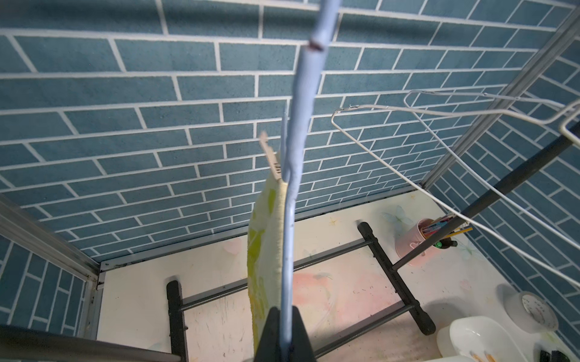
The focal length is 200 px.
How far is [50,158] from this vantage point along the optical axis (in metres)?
0.309

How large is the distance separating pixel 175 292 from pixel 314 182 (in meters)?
0.445

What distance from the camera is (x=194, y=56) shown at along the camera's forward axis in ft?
0.899

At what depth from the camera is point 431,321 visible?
0.512m

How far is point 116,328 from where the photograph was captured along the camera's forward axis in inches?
17.56

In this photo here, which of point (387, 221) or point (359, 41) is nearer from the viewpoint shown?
point (359, 41)

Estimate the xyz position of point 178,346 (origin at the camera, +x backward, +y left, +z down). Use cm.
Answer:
(-42.8, 22.1, 30.1)

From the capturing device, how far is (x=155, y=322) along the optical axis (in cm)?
46.1

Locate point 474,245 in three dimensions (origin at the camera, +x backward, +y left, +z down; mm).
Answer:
(-754, -710, 178)

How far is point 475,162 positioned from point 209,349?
0.971 metres

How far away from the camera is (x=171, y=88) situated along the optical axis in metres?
0.290

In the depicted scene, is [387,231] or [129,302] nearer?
[129,302]

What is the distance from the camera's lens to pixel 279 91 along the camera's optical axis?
34.2 centimetres

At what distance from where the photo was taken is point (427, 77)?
457 millimetres

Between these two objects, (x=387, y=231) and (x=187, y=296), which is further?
(x=387, y=231)

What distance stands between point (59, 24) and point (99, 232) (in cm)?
38.0

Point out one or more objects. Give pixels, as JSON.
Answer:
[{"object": "pale blue hanger", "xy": [301, 125]}]
